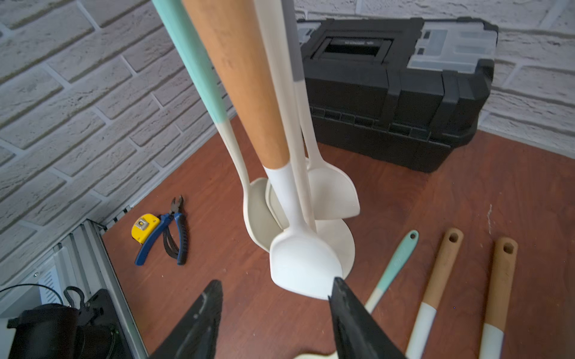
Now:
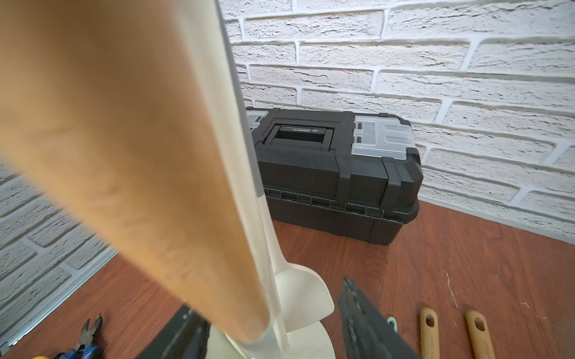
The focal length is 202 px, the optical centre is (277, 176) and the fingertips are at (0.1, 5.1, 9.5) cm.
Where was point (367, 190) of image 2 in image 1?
[416, 108]
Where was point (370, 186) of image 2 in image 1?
[421, 104]
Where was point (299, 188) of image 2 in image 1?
[343, 107]
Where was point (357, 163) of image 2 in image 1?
[411, 77]
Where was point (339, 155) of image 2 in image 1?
[392, 69]
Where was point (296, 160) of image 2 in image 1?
[343, 75]
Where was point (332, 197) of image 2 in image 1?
[376, 116]
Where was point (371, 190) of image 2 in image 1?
[421, 109]
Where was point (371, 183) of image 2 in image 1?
[422, 101]
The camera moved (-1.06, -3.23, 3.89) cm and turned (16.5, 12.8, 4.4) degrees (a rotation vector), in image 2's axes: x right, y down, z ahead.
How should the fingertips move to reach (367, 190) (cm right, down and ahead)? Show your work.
Match in image 1: (416, 108)
Lens distortion: small, but non-square pixels can throw off triangulation
Depth ≈ 31.2 cm
Right of the camera ≈ 13.9 cm
Down from the camera ≈ 2.0 cm
From the fingertips = (right, down, depth) - fingertips = (13.9, 2.0, 31.2) - (0.1, 5.1, 9.5) = (13.8, -3.1, 21.7) cm
Between the fingers? no
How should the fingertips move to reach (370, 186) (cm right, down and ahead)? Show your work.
Match in image 1: (421, 104)
Lens distortion: small, but non-square pixels can throw off triangulation
Depth ≈ 30.7 cm
Right of the camera = (x - centre x) · depth / focal length = (370 - 277) · 30.7 / 202 = 14.1 cm
Down from the camera = (y - centre y) · depth / focal length = (186 - 176) · 30.7 / 202 = 1.5 cm
From the fingertips = (right, down, depth) - fingertips = (14.1, 1.5, 30.7) - (0.1, 5.1, 9.5) = (14.0, -3.6, 21.2) cm
Between the fingers? no
